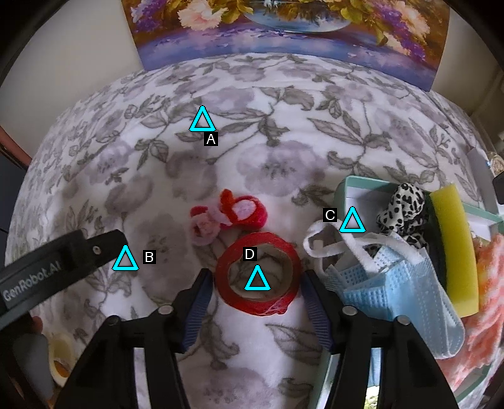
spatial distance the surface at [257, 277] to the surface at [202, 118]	17.6 cm
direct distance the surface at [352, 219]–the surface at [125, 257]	20.0 cm
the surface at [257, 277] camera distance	13.6 cm
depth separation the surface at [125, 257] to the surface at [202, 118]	4.2 cm
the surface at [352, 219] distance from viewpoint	13.9 cm
